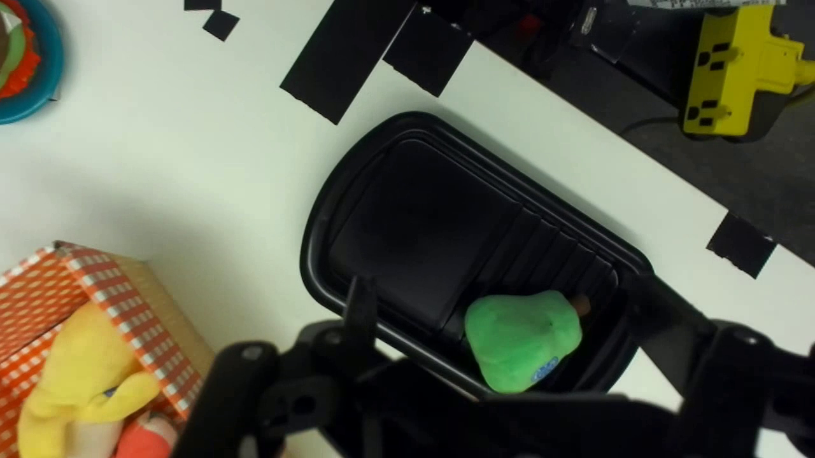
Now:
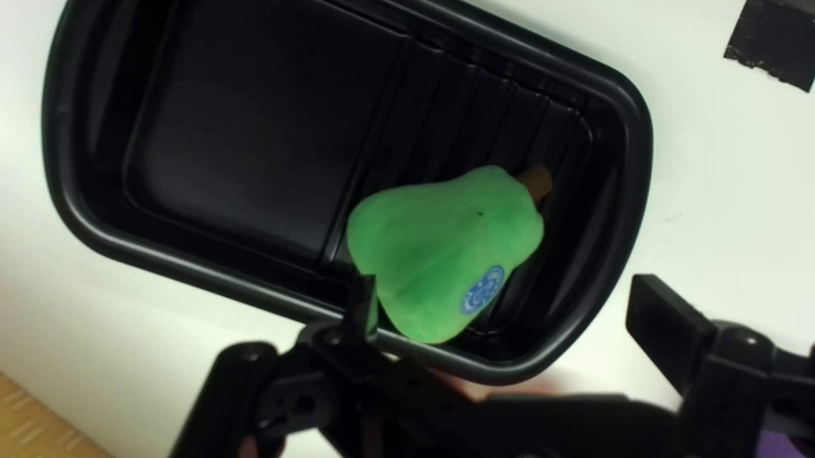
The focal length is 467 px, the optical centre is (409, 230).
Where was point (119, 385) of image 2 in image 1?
hidden
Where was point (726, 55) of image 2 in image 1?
[707, 247]
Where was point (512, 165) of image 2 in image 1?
[566, 290]
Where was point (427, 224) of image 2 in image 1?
[520, 325]
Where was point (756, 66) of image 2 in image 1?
[725, 257]
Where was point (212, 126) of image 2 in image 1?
[389, 233]
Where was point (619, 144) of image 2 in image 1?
[635, 294]
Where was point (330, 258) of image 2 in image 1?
[440, 326]
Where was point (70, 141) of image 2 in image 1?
[321, 236]
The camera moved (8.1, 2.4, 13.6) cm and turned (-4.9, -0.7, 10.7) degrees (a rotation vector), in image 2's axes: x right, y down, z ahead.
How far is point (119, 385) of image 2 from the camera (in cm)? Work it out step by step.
Same point in image 1: hidden, so can't triangulate
Depth ≈ 24.4 cm
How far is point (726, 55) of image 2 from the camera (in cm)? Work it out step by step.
Same point in image 1: (707, 247)
Lens distortion: small
Without the rotation = (707, 247) rotated by (4.9, 0.7, -10.7) degrees = (711, 150)
Disparity in y = 150 - 55 = 95 px
Pixels from centre = 150 - 230 = -80 px
Depth = (focal length · move down - pixels from centre · move ahead) / disparity = (467 · 2.4 - (-80) · 13.6) / 95 = (1120.8 - (-1088)) / 95 = 2208.8 / 95 = 23.3 cm
